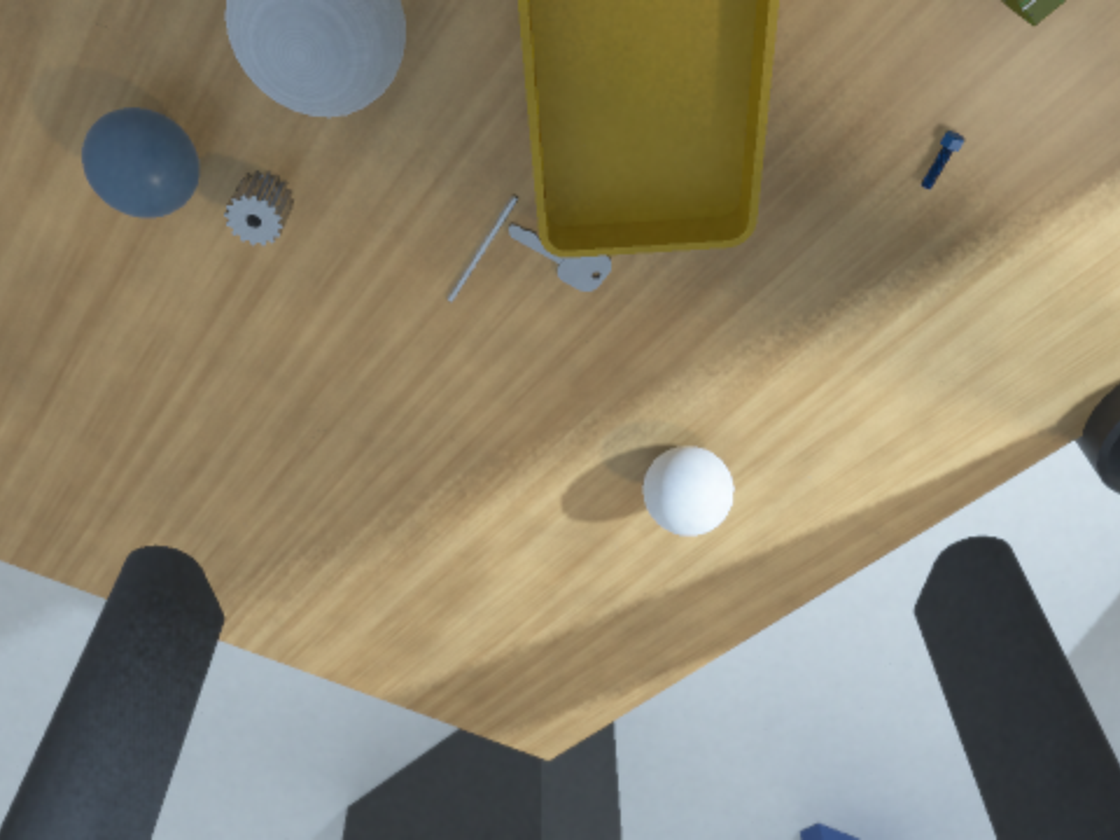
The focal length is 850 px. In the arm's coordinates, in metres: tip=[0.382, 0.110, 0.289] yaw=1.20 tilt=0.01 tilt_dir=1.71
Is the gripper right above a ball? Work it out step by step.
Ball: at (318, 50)
Going straight down, the gripper lands at: (553, 38)
Offset right in the image: about -0.071 m
Offset up in the image: about 0.015 m
Image right, in the arm's axes = (cos(yaw), sin(yaw)) = (cos(1.20), sin(1.20)) = (0.362, 0.932)
Image up, in the arm's axes = (-sin(yaw), cos(yaw)) = (-0.932, 0.362)
Move = offset right * image right + offset up * image up = -0.071 * (0.362, 0.932) + 0.015 * (-0.932, 0.362) = (-0.040, -0.061) m
Target = tip + move = (0.382, 0.110) + (-0.040, -0.061) = (0.342, 0.049) m
Distance to move = sqrt((-0.040)^2 + (-0.061)^2) = 0.073 m
Lined up (within 0.02 m)? 0.073 >= 0.02, so no
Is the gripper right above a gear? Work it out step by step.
Gear: at (260, 208)
Going straight down, the gripper lands at: (553, 38)
Offset right in the image: about -0.115 m
Offset up in the image: about -0.055 m
Image right, in the arm's axes = (cos(yaw), sin(yaw)) = (cos(1.20), sin(1.20)) = (0.362, 0.932)
Image up, in the arm's axes = (-sin(yaw), cos(yaw)) = (-0.932, 0.362)
Move = offset right * image right + offset up * image up = -0.115 * (0.362, 0.932) + (-0.055) * (-0.932, 0.362) = (0.010, -0.127) m
Target = tip + move = (0.382, 0.110) + (0.010, -0.127) = (0.392, -0.017) m
Distance to move = sqrt(0.010^2 + (-0.127)^2) = 0.127 m
Lined up (within 0.02 m)? 0.127 >= 0.02, so no
